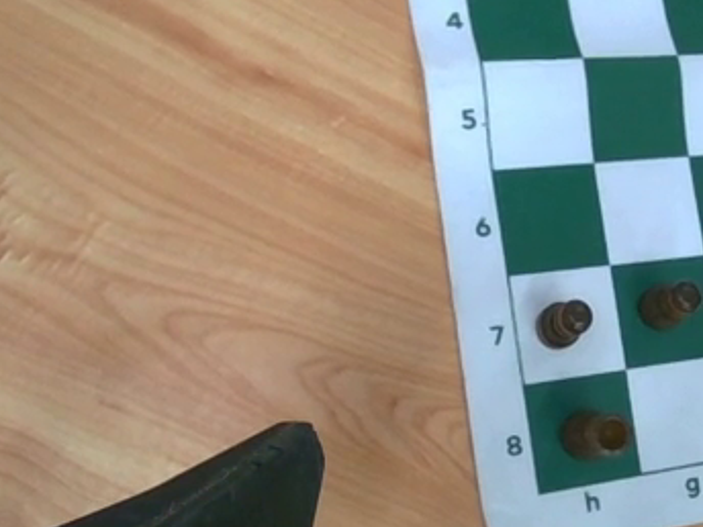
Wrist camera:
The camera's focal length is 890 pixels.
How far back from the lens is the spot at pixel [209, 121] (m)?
0.30
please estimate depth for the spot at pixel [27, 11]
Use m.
0.31
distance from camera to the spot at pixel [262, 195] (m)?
0.30
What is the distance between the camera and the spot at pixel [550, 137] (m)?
0.31
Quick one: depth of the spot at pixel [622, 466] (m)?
0.29
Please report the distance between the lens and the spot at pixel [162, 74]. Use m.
0.31
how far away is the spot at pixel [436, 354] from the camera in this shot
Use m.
0.29
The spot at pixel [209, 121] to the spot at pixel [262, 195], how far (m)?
0.03
